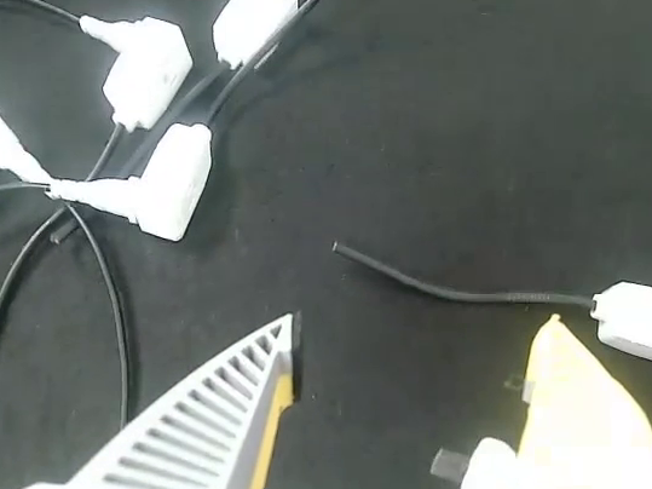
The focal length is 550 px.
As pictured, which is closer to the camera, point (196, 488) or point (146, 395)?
point (196, 488)

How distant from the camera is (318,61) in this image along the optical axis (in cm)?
30.6

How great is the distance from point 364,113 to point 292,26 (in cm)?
6.2

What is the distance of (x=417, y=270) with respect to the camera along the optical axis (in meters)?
0.27

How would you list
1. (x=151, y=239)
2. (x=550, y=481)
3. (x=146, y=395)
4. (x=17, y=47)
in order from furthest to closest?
(x=17, y=47)
(x=151, y=239)
(x=146, y=395)
(x=550, y=481)

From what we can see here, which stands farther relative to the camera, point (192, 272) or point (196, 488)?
point (192, 272)

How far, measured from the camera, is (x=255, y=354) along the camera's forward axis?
113mm

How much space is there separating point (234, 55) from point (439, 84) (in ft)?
0.37

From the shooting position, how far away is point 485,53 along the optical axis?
12.50 inches

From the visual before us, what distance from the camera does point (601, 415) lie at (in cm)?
8.9

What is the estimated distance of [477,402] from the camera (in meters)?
0.25

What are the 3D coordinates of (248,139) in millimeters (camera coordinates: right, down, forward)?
(-40, -54, 286)

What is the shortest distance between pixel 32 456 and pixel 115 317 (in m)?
0.06

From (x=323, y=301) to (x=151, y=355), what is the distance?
3.18 inches

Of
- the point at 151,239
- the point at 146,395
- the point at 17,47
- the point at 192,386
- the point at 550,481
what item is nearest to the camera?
the point at 550,481

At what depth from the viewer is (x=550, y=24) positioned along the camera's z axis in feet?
1.08

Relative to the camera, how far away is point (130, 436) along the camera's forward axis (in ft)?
0.29

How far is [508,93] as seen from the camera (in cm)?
31.0

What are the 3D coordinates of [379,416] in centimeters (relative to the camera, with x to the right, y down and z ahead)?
(2.4, 7.7, 24.6)

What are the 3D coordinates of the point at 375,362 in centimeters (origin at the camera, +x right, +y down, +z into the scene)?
(2.3, 5.4, 25.4)

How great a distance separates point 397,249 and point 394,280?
1.6 centimetres

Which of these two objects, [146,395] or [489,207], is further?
[489,207]

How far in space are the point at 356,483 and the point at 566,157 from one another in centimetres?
20.0
